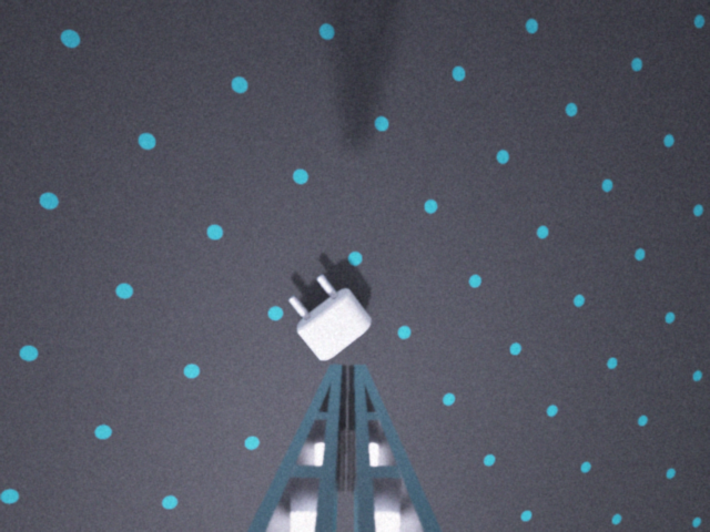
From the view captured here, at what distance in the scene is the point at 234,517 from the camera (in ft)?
0.637

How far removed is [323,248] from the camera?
0.187m

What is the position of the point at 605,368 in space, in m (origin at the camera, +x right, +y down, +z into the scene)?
(0.177, 0.073, 0.230)

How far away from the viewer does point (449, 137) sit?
0.194 metres

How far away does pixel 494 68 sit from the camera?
0.194 meters

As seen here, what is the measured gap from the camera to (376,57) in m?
0.182

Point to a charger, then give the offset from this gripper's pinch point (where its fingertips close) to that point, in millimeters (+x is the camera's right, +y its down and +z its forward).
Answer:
(332,321), offset (-10, -8, 71)

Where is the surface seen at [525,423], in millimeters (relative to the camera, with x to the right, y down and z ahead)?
(117, 109, 223)

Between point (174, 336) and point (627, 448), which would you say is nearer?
point (174, 336)

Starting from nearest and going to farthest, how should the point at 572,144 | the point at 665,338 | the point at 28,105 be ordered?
the point at 28,105
the point at 572,144
the point at 665,338

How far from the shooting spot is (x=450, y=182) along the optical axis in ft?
0.645

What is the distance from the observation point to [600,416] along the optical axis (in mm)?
234

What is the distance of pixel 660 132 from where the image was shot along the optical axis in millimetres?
219

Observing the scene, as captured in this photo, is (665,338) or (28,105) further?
(665,338)

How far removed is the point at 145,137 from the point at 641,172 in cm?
30.6

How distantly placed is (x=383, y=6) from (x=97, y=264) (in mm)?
207

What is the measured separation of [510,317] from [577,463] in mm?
126

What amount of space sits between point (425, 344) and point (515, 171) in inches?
4.81
